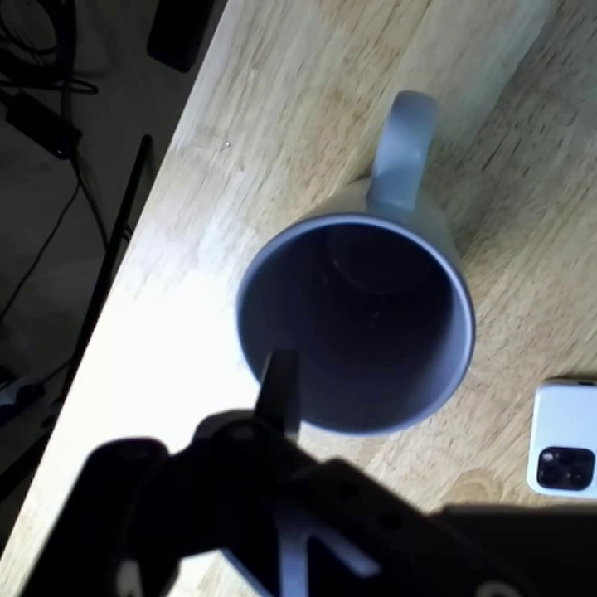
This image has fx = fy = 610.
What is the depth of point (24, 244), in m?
1.157
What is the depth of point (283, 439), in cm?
11.5
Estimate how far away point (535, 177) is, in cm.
30.7
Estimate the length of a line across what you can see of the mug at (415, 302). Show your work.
True span: about 7.1 cm
Opposite edges: (314, 213), (472, 352)
Apparent span = sqrt((472 - 314)^2 + (352 - 213)^2) = 210 px
